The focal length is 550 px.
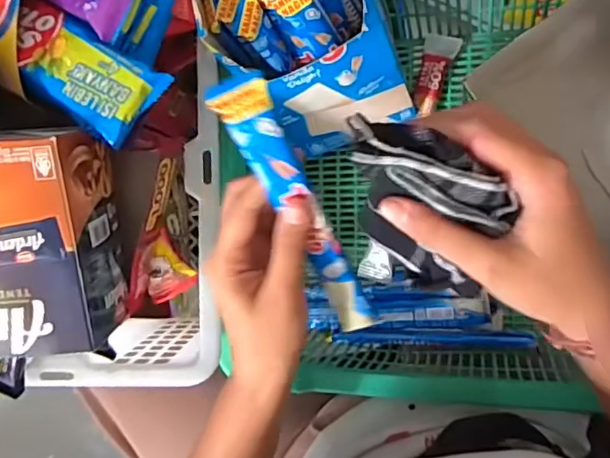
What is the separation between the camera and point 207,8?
37.7cm

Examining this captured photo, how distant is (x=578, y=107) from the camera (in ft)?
1.504

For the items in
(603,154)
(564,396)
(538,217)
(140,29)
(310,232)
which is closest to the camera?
(538,217)

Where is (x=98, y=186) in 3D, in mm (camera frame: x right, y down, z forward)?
(-134, -28, 363)

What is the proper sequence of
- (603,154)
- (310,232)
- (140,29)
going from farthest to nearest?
(603,154)
(140,29)
(310,232)

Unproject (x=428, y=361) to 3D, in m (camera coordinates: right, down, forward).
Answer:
(0.107, 0.114, 0.471)

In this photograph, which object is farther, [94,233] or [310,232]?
[94,233]

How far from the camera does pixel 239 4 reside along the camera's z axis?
0.368 metres

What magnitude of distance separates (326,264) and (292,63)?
0.173 meters

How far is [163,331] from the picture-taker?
1.649ft

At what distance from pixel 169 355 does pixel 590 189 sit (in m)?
0.380

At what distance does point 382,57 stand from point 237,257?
20.2 cm

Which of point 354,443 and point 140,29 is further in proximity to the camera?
point 354,443

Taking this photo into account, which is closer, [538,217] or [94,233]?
[538,217]

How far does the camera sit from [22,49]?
0.340 m

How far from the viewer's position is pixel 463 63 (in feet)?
1.653

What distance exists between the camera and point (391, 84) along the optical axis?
1.446ft

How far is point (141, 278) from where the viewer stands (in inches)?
17.09

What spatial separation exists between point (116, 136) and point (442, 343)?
0.316 metres

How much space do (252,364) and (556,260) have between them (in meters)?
0.175

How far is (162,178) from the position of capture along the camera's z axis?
407mm

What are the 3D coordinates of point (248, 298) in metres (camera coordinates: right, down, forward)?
(-0.031, 0.039, 0.306)

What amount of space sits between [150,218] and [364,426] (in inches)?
9.29
